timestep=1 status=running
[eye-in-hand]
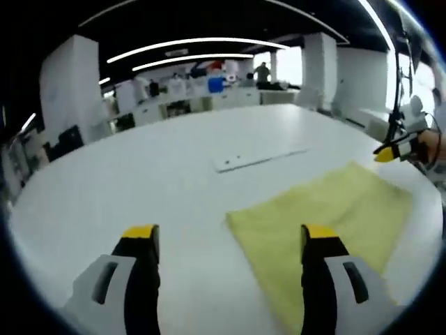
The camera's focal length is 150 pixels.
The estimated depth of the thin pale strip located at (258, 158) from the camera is 35.2 centimeters.
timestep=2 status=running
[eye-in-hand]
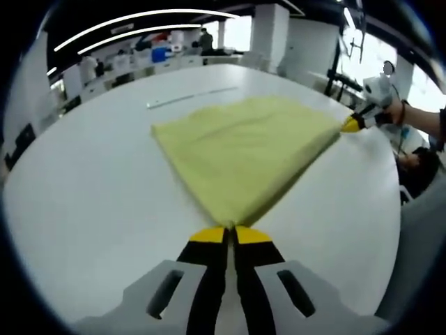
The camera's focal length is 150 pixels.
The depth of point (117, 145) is 20.7 centimeters.
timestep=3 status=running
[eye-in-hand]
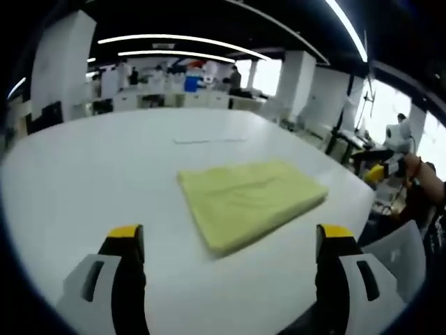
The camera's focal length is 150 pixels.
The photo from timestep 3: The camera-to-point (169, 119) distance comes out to 73.8 centimeters.
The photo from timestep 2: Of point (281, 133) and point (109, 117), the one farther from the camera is point (109, 117).
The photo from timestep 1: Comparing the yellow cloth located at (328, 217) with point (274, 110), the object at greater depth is point (274, 110).
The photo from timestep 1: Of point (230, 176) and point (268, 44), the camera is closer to point (230, 176).
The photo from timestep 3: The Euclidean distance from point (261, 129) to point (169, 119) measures 52.7 centimeters.
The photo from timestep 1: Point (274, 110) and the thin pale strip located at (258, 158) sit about 60.3 centimeters from each other.
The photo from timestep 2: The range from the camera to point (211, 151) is 19.6 centimeters.
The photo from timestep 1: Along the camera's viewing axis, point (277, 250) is 15.6 centimeters out.
